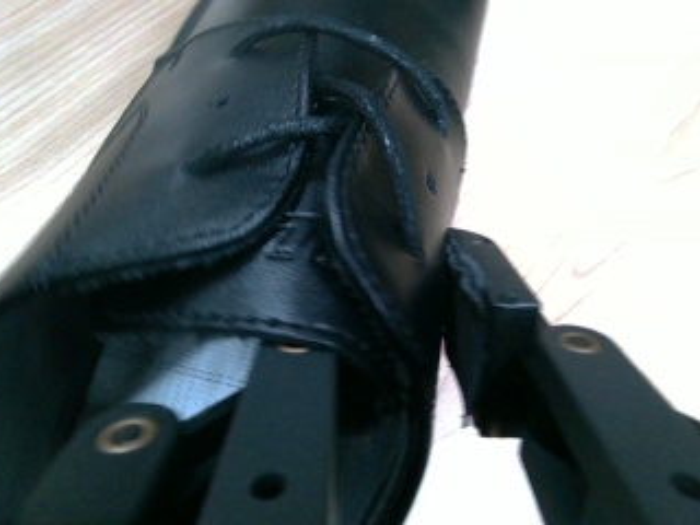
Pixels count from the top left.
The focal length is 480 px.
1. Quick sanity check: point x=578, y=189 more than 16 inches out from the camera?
no
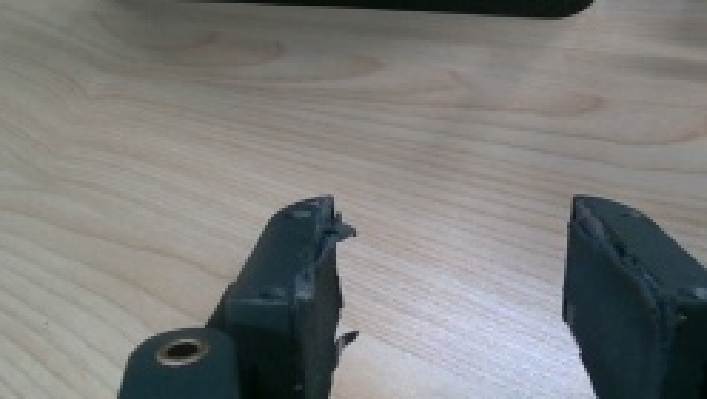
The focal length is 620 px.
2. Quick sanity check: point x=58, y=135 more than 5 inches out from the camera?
yes
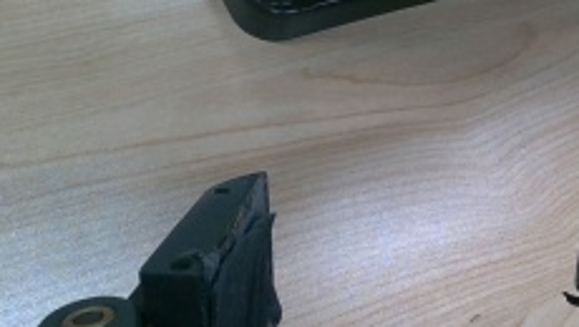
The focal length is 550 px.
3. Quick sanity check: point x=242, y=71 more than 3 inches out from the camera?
yes
